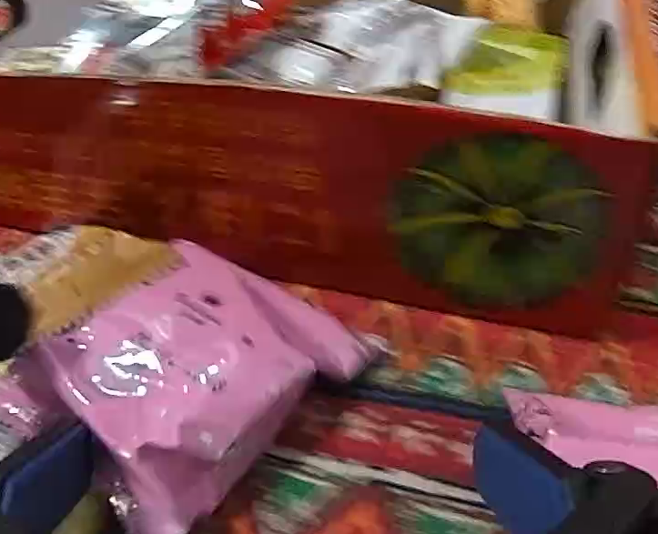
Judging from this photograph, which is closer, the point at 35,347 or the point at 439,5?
the point at 35,347

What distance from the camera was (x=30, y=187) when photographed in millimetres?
219

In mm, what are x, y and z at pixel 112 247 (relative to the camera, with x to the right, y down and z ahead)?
(-62, -6, 189)

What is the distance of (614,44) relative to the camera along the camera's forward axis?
23.0cm

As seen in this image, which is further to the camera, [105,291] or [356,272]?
[356,272]

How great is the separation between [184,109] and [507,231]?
3.60 inches

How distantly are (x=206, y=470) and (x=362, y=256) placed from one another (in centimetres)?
8.4

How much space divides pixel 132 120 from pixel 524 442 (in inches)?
5.29

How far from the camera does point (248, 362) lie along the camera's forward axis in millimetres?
150

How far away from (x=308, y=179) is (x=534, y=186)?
0.195ft

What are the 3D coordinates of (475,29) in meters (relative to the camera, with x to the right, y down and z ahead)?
(0.061, -0.098, 0.263)

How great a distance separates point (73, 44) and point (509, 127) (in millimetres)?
166

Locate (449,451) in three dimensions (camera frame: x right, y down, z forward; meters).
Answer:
(0.031, 0.046, 0.165)

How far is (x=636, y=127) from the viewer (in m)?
0.162

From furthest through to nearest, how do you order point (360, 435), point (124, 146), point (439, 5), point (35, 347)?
point (439, 5), point (124, 146), point (360, 435), point (35, 347)

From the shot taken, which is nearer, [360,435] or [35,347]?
[35,347]

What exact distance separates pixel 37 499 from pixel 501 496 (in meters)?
0.083

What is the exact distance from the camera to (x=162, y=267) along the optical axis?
0.613 ft

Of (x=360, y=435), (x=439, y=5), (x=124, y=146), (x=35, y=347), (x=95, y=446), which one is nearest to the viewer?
(x=95, y=446)

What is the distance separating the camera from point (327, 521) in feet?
0.499

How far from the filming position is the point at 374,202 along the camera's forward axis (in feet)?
0.587

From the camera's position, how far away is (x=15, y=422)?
16.5cm

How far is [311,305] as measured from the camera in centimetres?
20.4
